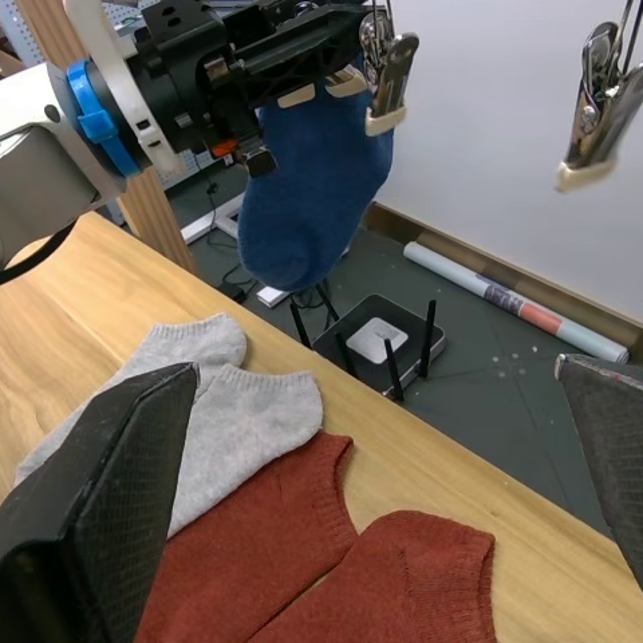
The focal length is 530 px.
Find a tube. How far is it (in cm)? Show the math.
Position in the image: (494, 296)
Endpoints: (403, 248), (626, 360)
Span in the image = sqrt((626 - 403)^2 + (360 - 248)^2) = 250 px
Actual span: about 59.8 cm
Distance from the camera = focal length * actual span / span in the image = 530 * 59.8 / 250 = 126.8 cm
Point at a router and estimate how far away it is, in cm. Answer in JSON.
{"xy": [381, 342], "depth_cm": 116.2}
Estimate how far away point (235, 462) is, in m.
0.339
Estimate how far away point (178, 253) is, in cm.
60.2
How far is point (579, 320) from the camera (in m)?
1.127
